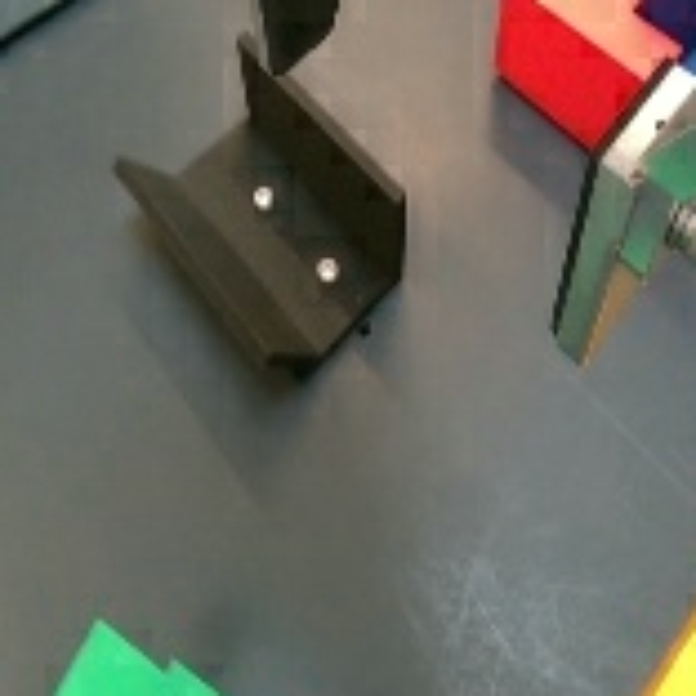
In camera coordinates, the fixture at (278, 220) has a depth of 37.3 cm.
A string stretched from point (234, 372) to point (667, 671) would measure 21.0 cm.
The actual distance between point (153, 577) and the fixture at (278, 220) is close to 14.9 cm.
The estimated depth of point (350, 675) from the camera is 28.4 cm.
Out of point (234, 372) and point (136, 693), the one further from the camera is point (234, 372).
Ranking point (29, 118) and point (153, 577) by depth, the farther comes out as point (29, 118).
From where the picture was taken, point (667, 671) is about 24.8 cm away.
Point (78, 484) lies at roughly 32.4 cm from the camera.
